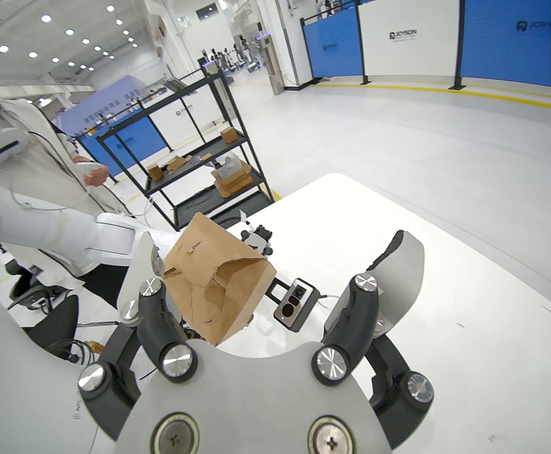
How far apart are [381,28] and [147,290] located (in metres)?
3.787

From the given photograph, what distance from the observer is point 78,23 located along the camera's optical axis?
3.646 metres

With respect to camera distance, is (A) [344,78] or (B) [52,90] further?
(B) [52,90]

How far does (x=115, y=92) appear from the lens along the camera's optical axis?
3842mm

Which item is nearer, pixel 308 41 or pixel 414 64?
pixel 414 64

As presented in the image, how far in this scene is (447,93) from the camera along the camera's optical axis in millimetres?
2058

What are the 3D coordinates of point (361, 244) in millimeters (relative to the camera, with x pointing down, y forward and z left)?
(50, 502, -246)

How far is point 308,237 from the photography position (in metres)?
0.586

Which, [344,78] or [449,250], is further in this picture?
[344,78]

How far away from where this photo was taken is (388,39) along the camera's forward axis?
94.90 inches

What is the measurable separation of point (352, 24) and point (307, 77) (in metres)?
1.299

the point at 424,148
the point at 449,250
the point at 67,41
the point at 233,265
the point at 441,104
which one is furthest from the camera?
the point at 67,41

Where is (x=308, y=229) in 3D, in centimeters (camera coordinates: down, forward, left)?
(1.5, 60.4, -13.6)

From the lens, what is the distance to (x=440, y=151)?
1526 millimetres

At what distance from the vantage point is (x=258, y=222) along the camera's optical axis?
0.716 m

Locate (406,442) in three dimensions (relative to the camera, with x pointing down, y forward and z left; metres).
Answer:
(0.299, 0.256, -0.205)

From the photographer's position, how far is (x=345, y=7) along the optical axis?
2.762 metres

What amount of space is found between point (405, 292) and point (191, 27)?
6.269 meters

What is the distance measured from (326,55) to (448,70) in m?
1.933

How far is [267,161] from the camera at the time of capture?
243.9cm

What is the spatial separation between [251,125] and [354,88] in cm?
179.4

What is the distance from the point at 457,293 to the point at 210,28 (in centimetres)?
624.8

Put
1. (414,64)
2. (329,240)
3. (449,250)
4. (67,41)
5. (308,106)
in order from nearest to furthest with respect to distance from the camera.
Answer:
(449,250) < (329,240) < (414,64) < (308,106) < (67,41)
